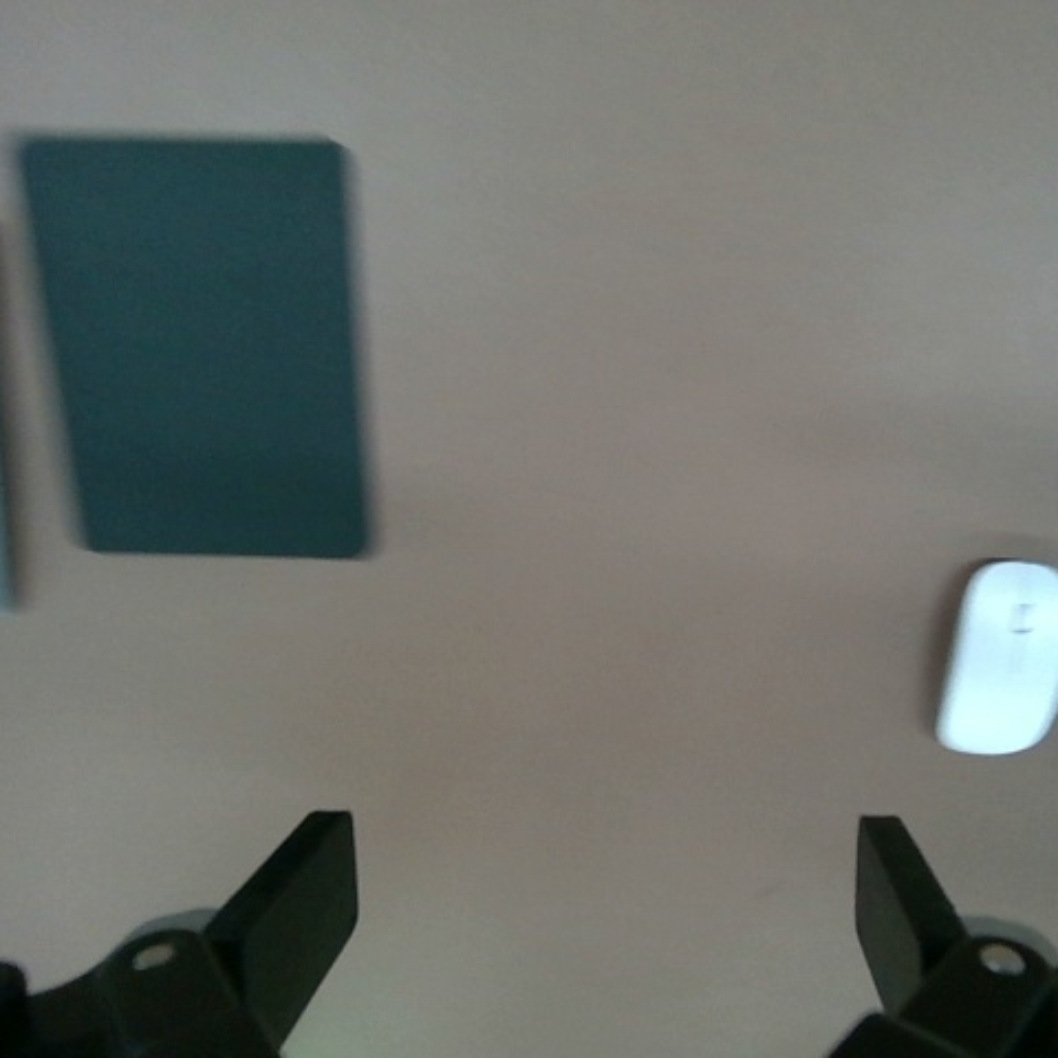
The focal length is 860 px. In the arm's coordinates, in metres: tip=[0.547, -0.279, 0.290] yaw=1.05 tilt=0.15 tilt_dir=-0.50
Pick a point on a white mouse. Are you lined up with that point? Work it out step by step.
White mouse: pixel (1008, 677)
Going straight down, the gripper lands at: (637, 521)
Offset right in the image ≈ 0.196 m
Offset up in the image ≈ -0.084 m
Image right, in the arm's axes = (cos(yaw), sin(yaw)) = (cos(1.05), sin(1.05)) = (0.498, 0.867)
Image up, in the arm's axes = (-sin(yaw), cos(yaw)) = (-0.867, 0.498)
Move = offset right × image right + offset up × image up = 0.196 × (0.498, 0.867) + (-0.084) × (-0.867, 0.498) = (0.170, 0.128) m
Goal = tip + move = (0.547, -0.279) + (0.170, 0.128) = (0.717, -0.151) m
Distance to move = √(0.170² + 0.128²) = 0.213 m
Lined up (within 0.02 m)? 0.213 ≥ 0.02, so no
